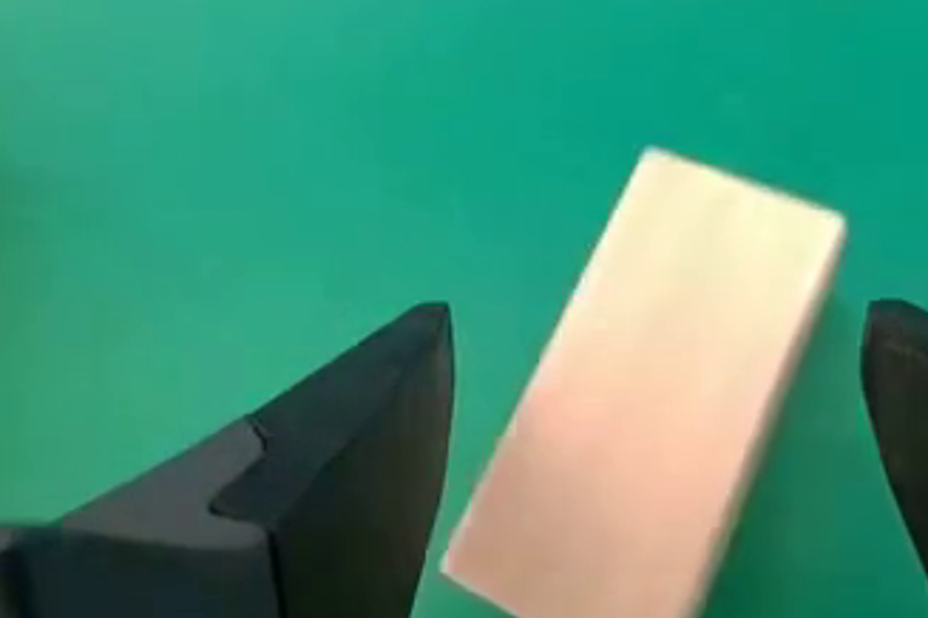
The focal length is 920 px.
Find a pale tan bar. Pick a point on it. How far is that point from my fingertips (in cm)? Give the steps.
Where the fingertips would meet: pixel (655, 335), depth ≈ 10.9 cm
Pale tan bar: pixel (648, 415), depth ≈ 10.5 cm
Ahead = object depth − fingertip depth = 10.5 − 10.9 = -0.4 cm
Right of the fingertips ≈ -0.1 cm
Down from the fingertips ≈ 0.9 cm
Total distance = √(ahead² + right² + down²) = √((-0.4)² + (-0.1)² + 0.9²) = 1.0 cm
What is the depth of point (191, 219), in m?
0.159
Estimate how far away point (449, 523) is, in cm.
13.0
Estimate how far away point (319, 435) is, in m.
0.071
